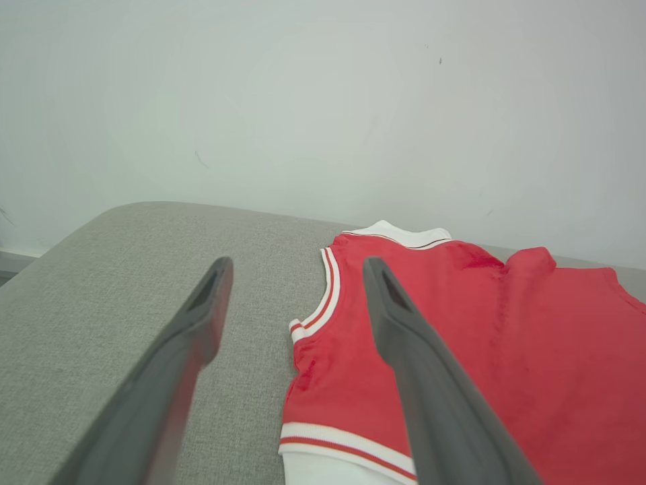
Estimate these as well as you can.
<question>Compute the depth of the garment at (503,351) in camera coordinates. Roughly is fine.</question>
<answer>0.29 m</answer>
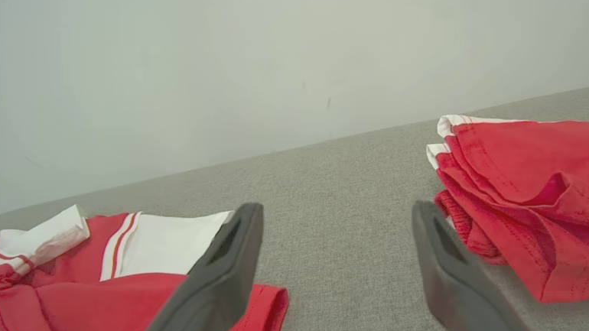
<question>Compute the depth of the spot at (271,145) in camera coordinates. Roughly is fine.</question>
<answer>0.67 m</answer>
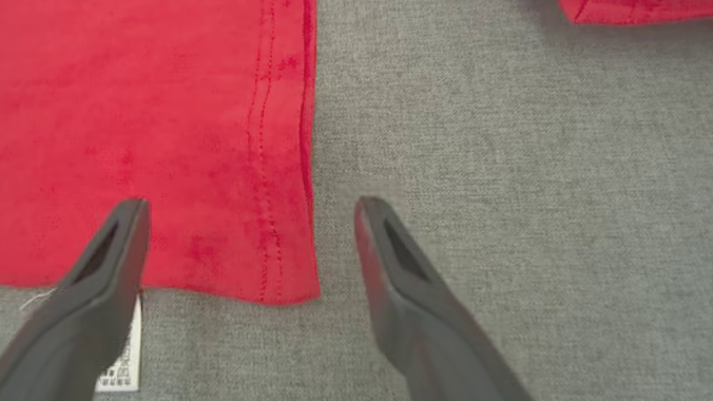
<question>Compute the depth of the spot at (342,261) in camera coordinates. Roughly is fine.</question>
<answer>0.16 m</answer>
